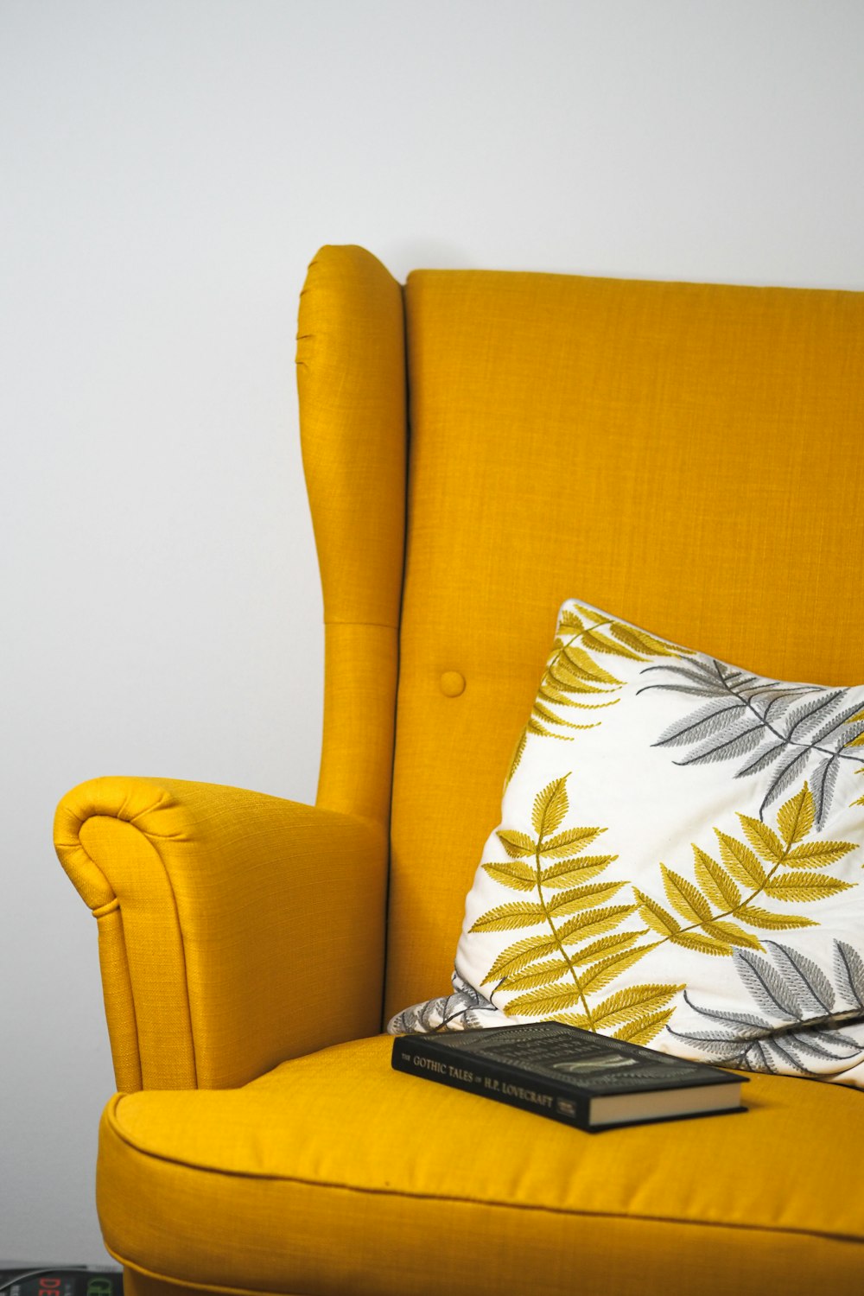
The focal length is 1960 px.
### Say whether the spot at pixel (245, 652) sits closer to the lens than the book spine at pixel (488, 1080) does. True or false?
false

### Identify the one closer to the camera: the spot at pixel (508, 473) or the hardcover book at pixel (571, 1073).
the hardcover book at pixel (571, 1073)

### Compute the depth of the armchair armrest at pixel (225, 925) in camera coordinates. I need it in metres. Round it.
1.4 m

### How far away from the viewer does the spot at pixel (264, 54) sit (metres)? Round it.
2.0 m

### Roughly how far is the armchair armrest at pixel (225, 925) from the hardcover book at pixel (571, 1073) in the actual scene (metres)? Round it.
0.3 m

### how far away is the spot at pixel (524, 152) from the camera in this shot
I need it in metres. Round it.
2.0 m

